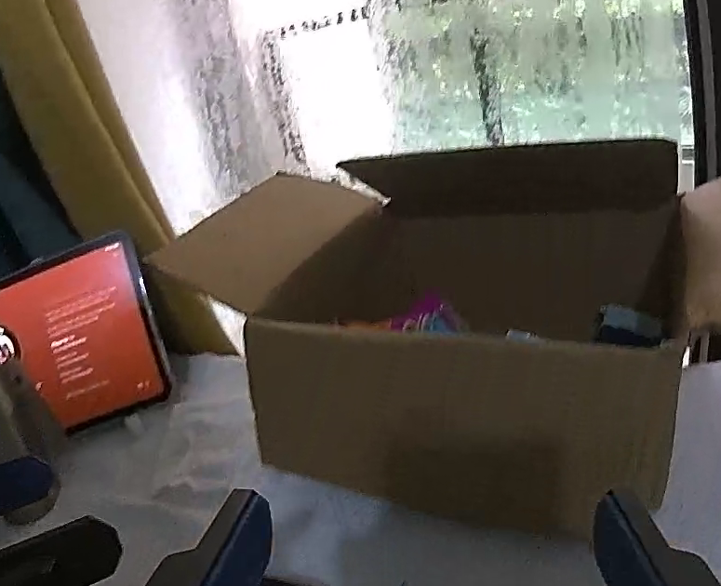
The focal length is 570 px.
**Question:** i need the depth for the spot at pixel (473, 556)
Use inches. A rough figure will do.
**Answer:** 12 inches.

**Question:** Tell me the distance from the viewpoint to the spot at pixel (301, 486). Use inches. A rough figure will do.
**Answer:** 16 inches.

**Question:** Figure out whether the spot at pixel (693, 446) or the spot at pixel (667, 281) is nearer the camera.
**Answer:** The spot at pixel (693, 446).

**Question:** Depth comparison between the spot at pixel (377, 255) and the spot at pixel (628, 206): which is farther?
**Answer:** The spot at pixel (377, 255).

**Question:** Now find how far the spot at pixel (301, 486) is from the spot at pixel (628, 206). Use inches. A rough figure will do.
**Answer:** 14 inches.

**Question:** In this photo, does the spot at pixel (398, 173) lie less than 12 inches from the point the shot was taken from? Return a boolean.
**Answer:** False

